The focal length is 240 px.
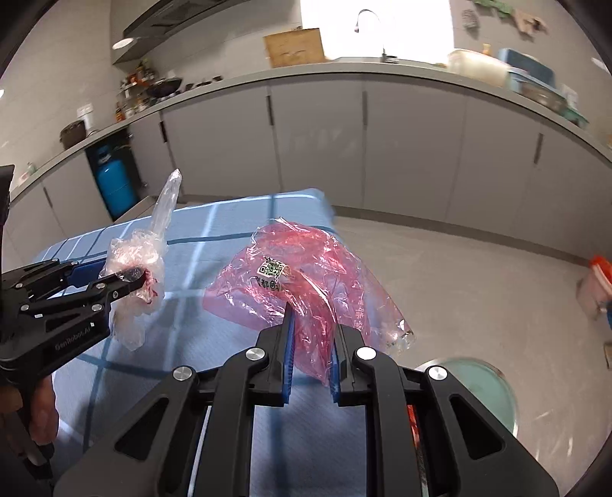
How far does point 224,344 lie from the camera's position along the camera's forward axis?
0.656ft

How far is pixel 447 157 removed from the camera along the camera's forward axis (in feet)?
2.676

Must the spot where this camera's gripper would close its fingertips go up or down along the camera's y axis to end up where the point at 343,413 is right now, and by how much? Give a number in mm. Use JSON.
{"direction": "down", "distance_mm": 84}

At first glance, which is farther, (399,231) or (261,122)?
(399,231)

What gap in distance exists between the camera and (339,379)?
6.9 cm

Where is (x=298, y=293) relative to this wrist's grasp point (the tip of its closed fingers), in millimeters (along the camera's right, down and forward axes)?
(-6, -13, 1)

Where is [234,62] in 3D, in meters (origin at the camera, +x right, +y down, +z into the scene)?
(-0.525, -1.377, 1.251)

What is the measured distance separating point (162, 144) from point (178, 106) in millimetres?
329

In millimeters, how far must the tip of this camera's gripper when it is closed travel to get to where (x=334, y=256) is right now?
44

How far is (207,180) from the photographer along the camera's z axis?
1.350 meters

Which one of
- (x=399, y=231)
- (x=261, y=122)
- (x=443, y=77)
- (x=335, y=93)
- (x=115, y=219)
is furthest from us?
(x=115, y=219)

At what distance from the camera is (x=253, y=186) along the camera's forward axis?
1268 mm

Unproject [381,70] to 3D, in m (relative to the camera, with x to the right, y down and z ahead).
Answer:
(0.288, -0.697, 0.676)

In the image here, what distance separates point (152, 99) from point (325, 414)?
6.908 ft

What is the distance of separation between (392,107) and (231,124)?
0.782 m

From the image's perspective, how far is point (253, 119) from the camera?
1.004 metres

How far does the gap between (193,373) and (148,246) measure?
150 mm

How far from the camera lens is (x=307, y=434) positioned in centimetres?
13.3

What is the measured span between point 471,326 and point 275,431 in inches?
32.81

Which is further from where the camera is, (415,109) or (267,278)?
(415,109)

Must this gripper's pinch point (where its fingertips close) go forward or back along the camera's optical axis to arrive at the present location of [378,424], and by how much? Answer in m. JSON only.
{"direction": "back", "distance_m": 0.084}

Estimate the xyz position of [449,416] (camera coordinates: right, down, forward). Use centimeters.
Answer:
(3.9, 4.5, 4.4)

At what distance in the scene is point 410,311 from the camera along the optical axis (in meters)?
0.770

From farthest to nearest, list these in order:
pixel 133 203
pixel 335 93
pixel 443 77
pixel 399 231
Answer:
pixel 133 203 → pixel 399 231 → pixel 335 93 → pixel 443 77

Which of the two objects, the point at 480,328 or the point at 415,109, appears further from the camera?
the point at 415,109

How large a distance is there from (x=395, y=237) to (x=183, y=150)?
4.397 feet

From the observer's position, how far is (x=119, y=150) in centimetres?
133.2
